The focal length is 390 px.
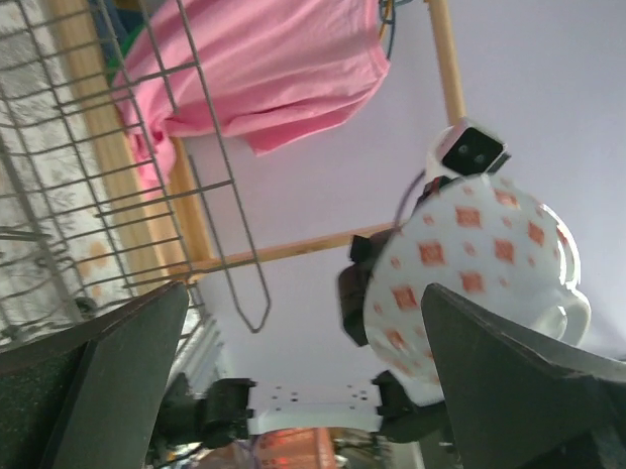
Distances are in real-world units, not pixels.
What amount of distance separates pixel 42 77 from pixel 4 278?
0.290 m

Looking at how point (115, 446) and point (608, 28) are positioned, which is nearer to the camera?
point (115, 446)

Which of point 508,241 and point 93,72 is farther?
point 93,72

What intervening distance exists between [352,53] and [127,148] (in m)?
0.401

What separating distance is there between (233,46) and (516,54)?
1.712ft

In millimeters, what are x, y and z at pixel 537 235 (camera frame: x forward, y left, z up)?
(158, -91, 0)

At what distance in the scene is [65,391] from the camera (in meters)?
0.076

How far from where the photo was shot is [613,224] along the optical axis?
79.1cm

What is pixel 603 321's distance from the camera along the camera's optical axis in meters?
0.836

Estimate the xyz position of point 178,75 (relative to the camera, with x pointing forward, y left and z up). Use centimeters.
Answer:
(60.0, 20.7, 24.5)

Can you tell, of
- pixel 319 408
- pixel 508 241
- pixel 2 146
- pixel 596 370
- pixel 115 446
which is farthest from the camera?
pixel 319 408

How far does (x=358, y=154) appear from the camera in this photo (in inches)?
31.89

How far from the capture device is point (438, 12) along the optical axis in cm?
58.0

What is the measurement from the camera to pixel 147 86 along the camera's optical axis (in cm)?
56.5

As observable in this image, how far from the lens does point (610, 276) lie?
814mm

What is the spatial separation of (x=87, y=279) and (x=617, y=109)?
95.6cm

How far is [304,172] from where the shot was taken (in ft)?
2.700

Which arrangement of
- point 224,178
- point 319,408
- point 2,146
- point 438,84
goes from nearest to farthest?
point 2,146 < point 319,408 < point 438,84 < point 224,178

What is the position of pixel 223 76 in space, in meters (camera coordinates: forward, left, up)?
(0.653, 0.149, 0.264)

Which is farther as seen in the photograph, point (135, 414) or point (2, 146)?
point (2, 146)

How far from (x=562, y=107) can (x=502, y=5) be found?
0.223 meters

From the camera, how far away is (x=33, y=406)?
0.067 meters

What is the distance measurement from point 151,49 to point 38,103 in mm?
162
